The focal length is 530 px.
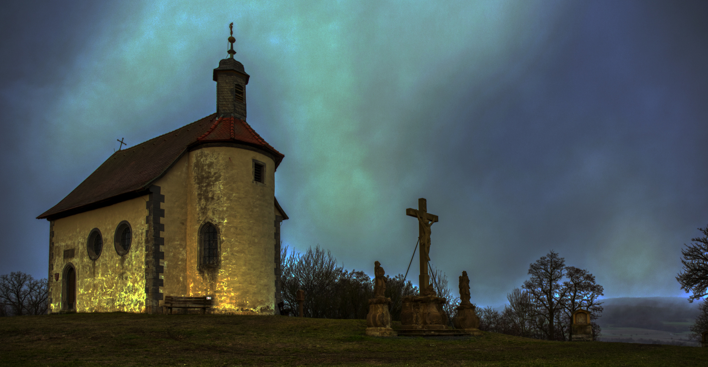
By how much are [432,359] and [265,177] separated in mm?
13510

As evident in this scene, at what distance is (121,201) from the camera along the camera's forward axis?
21625mm

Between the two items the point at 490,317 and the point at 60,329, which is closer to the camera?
the point at 60,329

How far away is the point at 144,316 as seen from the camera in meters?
18.0

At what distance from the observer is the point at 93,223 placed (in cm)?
2280

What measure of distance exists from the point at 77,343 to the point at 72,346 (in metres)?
0.52

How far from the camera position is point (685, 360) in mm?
10477

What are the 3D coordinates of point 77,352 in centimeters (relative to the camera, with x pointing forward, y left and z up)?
(1049, 550, -337)

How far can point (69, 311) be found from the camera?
23297 mm

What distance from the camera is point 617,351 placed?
1218 cm

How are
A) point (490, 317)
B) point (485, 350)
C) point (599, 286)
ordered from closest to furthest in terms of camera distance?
1. point (485, 350)
2. point (599, 286)
3. point (490, 317)

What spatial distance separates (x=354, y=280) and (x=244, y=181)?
1609 cm

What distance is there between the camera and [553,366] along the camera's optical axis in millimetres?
9109

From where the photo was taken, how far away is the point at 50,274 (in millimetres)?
24609

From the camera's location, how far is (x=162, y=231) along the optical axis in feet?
66.0

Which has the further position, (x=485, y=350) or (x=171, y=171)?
(x=171, y=171)

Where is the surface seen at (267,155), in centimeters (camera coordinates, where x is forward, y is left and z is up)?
(2252, 368, 120)

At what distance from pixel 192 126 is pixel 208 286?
8.26 m

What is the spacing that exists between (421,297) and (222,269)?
8.19 metres

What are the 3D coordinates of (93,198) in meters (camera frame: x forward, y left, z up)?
(23.25, 11.48, -0.65)

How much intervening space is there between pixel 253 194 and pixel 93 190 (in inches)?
345

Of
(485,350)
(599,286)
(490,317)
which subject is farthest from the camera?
(490,317)

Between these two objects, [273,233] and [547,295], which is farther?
[547,295]
